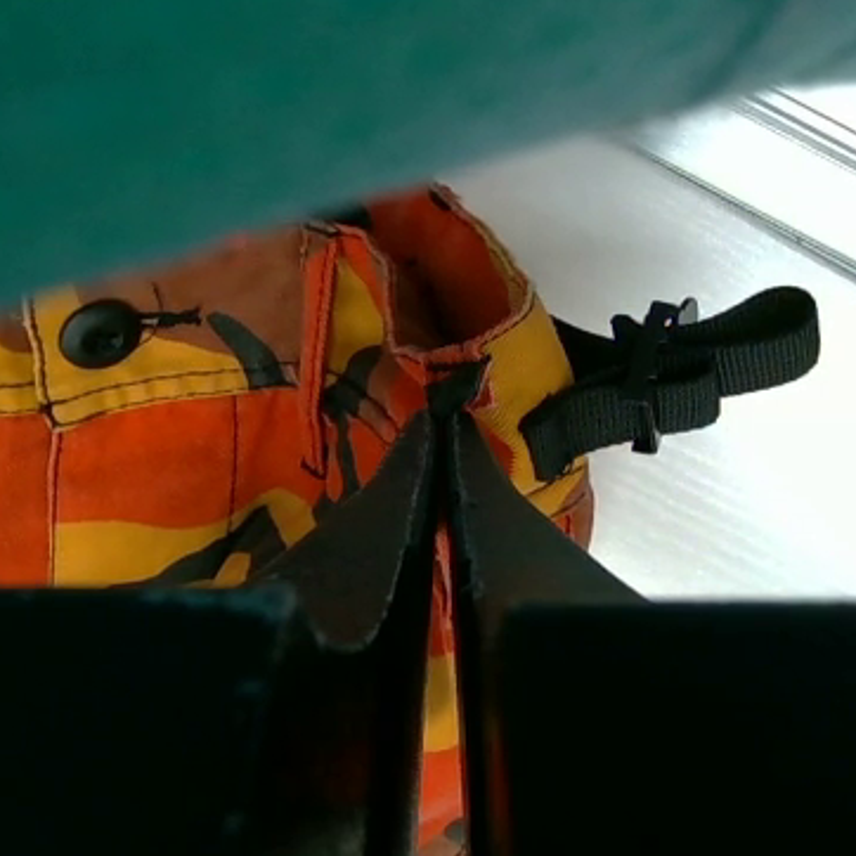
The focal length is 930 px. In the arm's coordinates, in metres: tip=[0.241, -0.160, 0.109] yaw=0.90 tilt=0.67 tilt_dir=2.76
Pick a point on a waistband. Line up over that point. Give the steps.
Waistband: pixel (452, 310)
Where the gripper would land: (463, 397)
Gap right in the image: about -0.008 m
Gap up in the image: about 0.009 m
Image right, in the arm's axes = (cos(yaw), sin(yaw)) = (cos(0.90), sin(0.90)) = (0.622, 0.783)
Image up, in the arm's axes = (-sin(yaw), cos(yaw)) = (-0.783, 0.622)
Move = gap right * image right + gap up * image up = -0.008 * (0.622, 0.783) + 0.009 * (-0.783, 0.622) = (-0.012, -0.001) m
Target = tip + move = (0.241, -0.160) + (-0.012, -0.001) = (0.229, -0.161) m
Distance to move = sqrt((-0.012)^2 + (-0.001)^2) = 0.012 m
Lined up before moving (within 0.02 m)? 0.012 < 0.02, so yes
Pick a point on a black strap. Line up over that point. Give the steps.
Black strap: pixel (689, 372)
Where the gripper would land: (463, 397)
Gap right in the image: about 0.040 m
Gap up in the image: about 0.004 m
Image right, in the arm's axes = (cos(yaw), sin(yaw)) = (cos(0.90), sin(0.90)) = (0.622, 0.783)
Image up, in the arm's axes = (-sin(yaw), cos(yaw)) = (-0.783, 0.622)
Move = gap right * image right + gap up * image up = 0.040 * (0.622, 0.783) + 0.004 * (-0.783, 0.622) = (0.022, 0.034) m
Target = tip + move = (0.241, -0.160) + (0.022, 0.034) = (0.263, -0.126) m
Distance to move = sqrt(0.022^2 + 0.034^2) = 0.040 m
Lined up before moving (within 0.02 m)? 0.040 >= 0.02, so no
